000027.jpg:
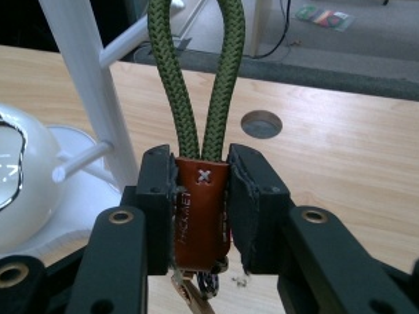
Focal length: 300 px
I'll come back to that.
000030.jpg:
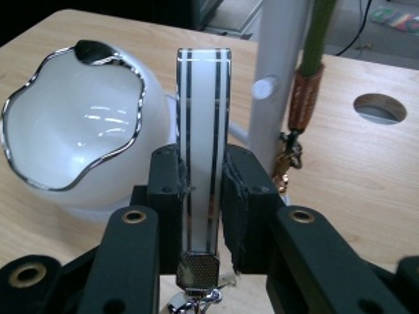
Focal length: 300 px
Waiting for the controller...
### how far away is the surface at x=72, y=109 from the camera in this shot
The depth is 26.5 centimetres.

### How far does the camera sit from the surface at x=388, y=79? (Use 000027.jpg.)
I'd estimate 140.8 centimetres.

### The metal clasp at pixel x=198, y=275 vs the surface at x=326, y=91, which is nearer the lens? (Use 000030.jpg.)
The metal clasp at pixel x=198, y=275 is nearer the lens.

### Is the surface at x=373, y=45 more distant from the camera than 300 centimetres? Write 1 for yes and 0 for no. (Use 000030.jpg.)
0

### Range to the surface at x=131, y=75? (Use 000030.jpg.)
Estimated at 22.2 centimetres.

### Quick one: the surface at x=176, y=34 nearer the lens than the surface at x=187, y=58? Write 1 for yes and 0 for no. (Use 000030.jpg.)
0

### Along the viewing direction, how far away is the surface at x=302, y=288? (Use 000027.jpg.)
Roughly 7.0 centimetres from the viewpoint.

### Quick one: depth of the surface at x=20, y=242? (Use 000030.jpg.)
About 24.2 centimetres from the camera.

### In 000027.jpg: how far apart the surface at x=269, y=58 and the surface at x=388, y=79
I'd say 52.3 centimetres.

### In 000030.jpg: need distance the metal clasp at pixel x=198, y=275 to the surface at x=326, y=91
That's roughly 30.7 centimetres.

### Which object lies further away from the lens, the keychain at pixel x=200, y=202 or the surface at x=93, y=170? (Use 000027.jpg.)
The surface at x=93, y=170 sits farther back.

